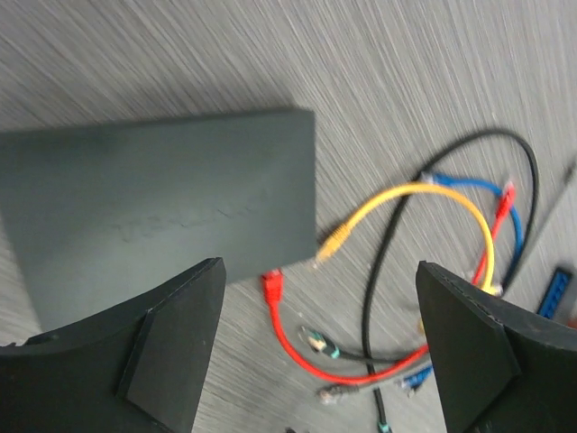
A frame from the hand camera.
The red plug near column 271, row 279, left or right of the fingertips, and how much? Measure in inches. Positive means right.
-1.3
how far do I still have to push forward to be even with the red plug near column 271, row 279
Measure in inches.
2.2
